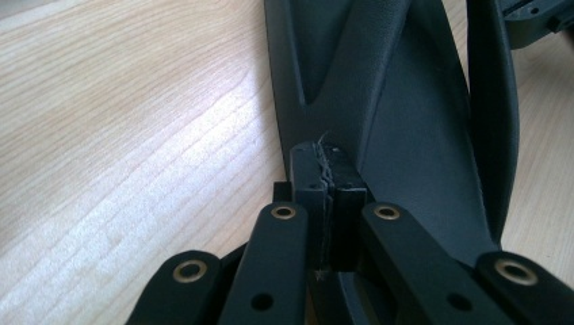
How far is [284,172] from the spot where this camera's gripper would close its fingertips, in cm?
3.2

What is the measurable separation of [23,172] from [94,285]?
51 mm

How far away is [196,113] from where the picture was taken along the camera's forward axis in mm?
138

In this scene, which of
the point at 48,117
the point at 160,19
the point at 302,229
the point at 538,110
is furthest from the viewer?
the point at 538,110

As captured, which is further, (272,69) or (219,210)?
(272,69)

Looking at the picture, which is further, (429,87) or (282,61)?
(429,87)

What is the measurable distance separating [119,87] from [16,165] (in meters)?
0.049

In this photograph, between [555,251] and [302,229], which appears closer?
[302,229]

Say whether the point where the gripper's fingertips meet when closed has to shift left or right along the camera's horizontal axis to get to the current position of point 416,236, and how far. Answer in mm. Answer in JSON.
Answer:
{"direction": "right", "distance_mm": 18}

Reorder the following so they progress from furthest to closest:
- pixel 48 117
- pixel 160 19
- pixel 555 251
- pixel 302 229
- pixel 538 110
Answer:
pixel 538 110
pixel 555 251
pixel 160 19
pixel 48 117
pixel 302 229

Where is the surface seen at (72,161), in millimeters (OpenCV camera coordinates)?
(-86, 0, 116)

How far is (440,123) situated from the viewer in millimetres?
156

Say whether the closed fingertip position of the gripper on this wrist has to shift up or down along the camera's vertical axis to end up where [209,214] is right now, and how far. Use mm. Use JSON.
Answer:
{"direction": "down", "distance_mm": 20}

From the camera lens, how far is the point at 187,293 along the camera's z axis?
2.13 inches

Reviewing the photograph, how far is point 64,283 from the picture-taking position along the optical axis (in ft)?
0.341

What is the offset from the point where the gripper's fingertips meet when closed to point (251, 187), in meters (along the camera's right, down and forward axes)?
(-0.026, 0.009, 0.023)

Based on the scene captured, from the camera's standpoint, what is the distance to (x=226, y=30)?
15.7 cm

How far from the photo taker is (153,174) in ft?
0.407

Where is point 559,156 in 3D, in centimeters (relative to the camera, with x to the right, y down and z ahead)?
(19.1, -0.4, 20.4)

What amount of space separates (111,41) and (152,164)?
6.4 centimetres

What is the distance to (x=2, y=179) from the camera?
0.355ft

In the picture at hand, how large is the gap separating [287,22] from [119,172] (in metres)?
0.096

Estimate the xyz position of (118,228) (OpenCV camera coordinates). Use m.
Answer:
(-0.066, 0.026, 0.114)

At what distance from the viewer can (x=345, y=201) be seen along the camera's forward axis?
3.07 inches

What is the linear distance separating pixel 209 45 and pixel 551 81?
0.851 feet

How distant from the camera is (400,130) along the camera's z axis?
0.485 feet

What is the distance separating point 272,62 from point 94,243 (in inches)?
4.36
